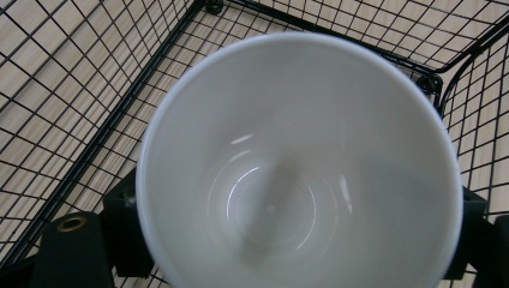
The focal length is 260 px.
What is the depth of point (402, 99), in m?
0.062
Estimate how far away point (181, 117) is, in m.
0.069
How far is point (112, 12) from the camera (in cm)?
21.3
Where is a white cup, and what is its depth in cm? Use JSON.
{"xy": [253, 123], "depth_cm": 9.6}
